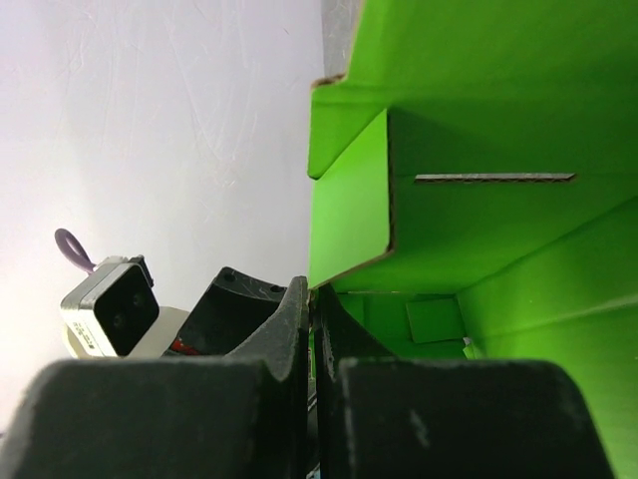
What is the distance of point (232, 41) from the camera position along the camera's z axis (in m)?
0.588

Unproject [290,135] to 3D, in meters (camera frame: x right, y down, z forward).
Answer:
(-0.044, -0.173, 0.644)

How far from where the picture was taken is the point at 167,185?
64.9 cm

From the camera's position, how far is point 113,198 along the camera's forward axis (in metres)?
0.645

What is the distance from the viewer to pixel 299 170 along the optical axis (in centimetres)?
66.4

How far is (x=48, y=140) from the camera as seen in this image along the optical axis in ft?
1.981

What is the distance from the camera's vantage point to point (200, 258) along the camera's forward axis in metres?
0.699

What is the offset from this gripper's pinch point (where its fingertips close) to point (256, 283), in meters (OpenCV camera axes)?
(-0.038, 0.011, 0.112)

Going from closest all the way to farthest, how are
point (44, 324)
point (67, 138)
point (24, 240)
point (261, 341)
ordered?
1. point (261, 341)
2. point (67, 138)
3. point (24, 240)
4. point (44, 324)

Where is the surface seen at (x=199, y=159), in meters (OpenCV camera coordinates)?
(-0.193, -0.133, 0.641)

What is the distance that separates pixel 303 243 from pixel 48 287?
460mm

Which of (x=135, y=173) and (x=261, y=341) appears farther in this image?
(x=135, y=173)

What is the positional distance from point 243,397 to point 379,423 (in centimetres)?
1.1

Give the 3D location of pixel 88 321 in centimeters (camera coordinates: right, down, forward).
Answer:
(-12.2, 4.4, 20.6)

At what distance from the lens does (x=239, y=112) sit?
623 millimetres

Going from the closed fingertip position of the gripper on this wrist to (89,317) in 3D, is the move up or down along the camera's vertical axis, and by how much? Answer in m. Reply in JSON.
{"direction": "down", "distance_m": 0.023}

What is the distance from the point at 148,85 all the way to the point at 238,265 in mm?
329

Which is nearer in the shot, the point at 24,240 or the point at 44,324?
the point at 24,240

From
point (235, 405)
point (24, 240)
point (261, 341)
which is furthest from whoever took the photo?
point (24, 240)

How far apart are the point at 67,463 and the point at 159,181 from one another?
67.2cm

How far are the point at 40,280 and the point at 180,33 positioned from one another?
48.5 centimetres

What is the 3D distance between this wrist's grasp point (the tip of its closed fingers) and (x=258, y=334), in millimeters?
58

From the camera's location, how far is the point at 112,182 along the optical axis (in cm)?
63.6

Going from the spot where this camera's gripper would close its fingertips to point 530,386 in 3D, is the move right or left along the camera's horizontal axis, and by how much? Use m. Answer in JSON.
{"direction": "right", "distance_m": 0.020}

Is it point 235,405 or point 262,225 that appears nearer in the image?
point 235,405

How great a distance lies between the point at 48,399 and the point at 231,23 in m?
0.652

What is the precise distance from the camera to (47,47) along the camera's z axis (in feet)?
1.846
